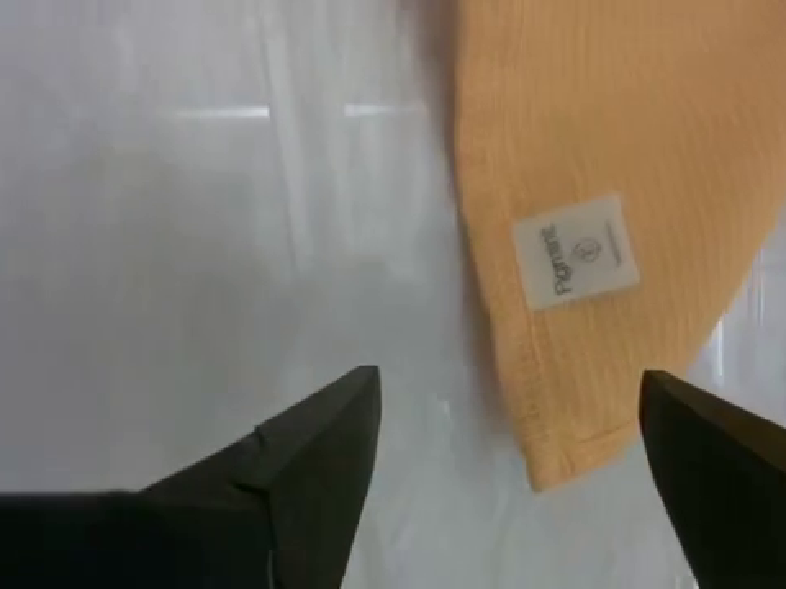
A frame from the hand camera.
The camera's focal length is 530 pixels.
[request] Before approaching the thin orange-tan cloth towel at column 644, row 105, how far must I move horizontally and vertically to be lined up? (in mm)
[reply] 43 millimetres right, then 54 millimetres up
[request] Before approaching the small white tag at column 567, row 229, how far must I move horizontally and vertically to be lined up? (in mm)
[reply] 18 millimetres right, then 20 millimetres up
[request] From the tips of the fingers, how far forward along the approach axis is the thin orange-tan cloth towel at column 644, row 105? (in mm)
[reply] ~77 millimetres
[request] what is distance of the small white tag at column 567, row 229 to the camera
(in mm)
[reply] ~154 millimetres
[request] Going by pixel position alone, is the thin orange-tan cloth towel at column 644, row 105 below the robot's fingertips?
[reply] no
